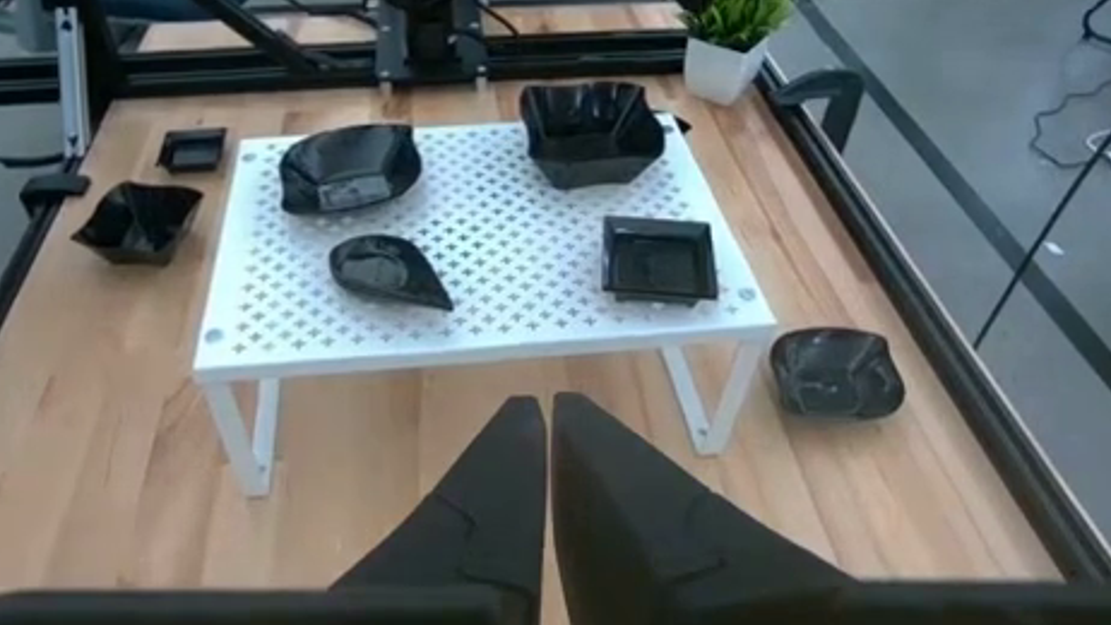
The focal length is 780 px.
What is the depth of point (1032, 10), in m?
2.880
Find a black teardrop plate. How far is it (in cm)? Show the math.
Pixel: (381, 268)
Opposite edges: (329, 259), (436, 276)
Apparent size = √((436 − 329)² + (276 − 259)²) = 108 px
Real size ≈ 6.4 cm
Depth = focal length × real size / apparent size = 780 × 6.4 / 108 = 46.2 cm
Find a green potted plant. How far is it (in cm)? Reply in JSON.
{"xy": [746, 13], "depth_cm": 76.5}
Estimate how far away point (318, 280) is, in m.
0.453
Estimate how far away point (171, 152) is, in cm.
76.4
